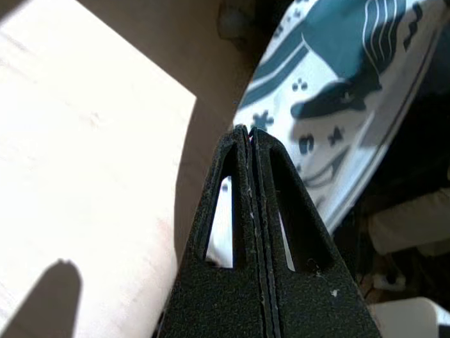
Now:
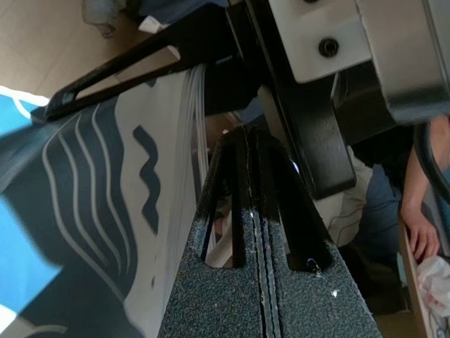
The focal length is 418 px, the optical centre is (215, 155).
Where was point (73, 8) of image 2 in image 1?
[208, 27]
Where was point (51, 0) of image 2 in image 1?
[189, 23]
